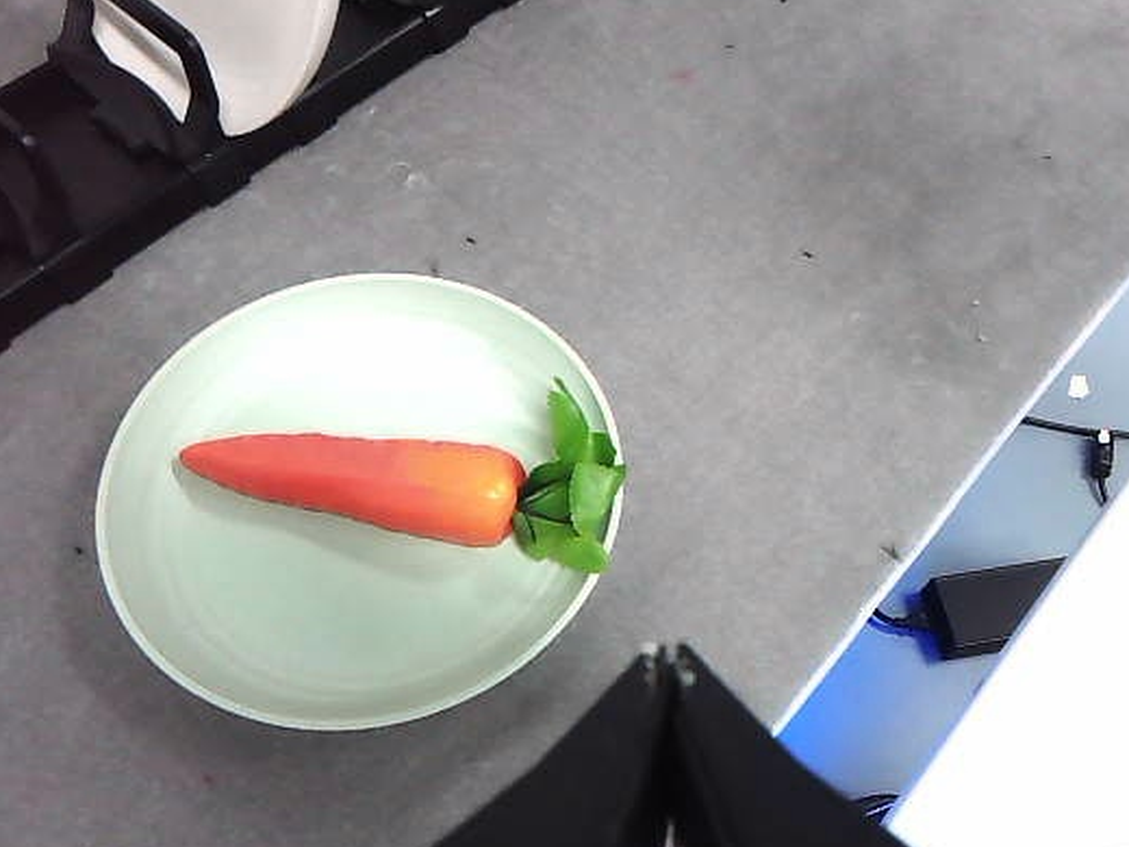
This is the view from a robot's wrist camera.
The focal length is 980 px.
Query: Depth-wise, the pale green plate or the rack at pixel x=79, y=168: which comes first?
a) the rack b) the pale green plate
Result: b)
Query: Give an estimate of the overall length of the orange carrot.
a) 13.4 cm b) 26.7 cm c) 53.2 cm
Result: a)
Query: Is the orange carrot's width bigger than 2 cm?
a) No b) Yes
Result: b)
